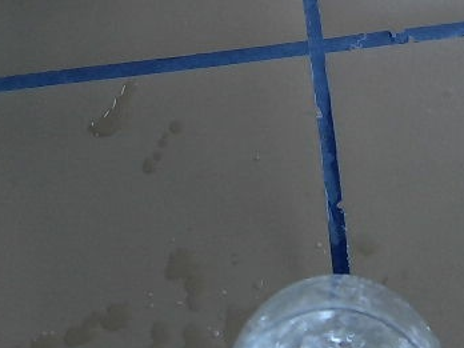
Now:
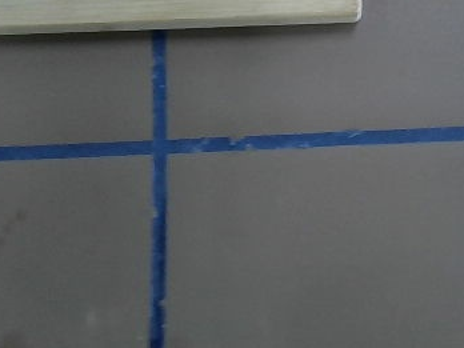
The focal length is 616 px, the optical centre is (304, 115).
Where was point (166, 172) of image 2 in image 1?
[326, 71]
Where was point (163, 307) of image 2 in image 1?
[342, 209]
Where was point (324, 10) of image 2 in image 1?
out of view
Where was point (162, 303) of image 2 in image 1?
[339, 205]
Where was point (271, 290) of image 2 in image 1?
[456, 182]
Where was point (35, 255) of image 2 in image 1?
[195, 167]
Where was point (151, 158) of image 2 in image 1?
[308, 58]
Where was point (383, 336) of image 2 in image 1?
out of view
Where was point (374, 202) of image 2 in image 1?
out of view
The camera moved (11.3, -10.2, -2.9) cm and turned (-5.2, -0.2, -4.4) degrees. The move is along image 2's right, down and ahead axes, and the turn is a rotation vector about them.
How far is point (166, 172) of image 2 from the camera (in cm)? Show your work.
Match in image 1: (326, 71)
Lens distortion: small
With the camera's turn undone = (326, 71) rotated by (5.2, 0.2, 4.4) degrees = (334, 16)
Parallax in x = 334 - 166 = 168 px
Pixels from centre = 334 - 304 = 30 px
Depth = (focal length · move right - pixels from centre · move ahead) / parallax = (616 · 11.3 - 30 · (-2.9)) / 168 = (6960.8 - (-87)) / 168 = 7047.8 / 168 = 42.0 cm
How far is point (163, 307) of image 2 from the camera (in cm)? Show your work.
Match in image 1: (342, 209)
Lens distortion: small
With the camera's turn undone = (342, 209) rotated by (5.2, 0.2, 4.4) degrees = (339, 155)
Parallax in x = 339 - 163 = 176 px
Pixels from centre = 339 - 304 = 35 px
Depth = (focal length · move right - pixels from centre · move ahead) / parallax = (616 · 11.3 - 35 · (-2.9)) / 176 = (6960.8 - (-101.5)) / 176 = 7062.3 / 176 = 40.1 cm
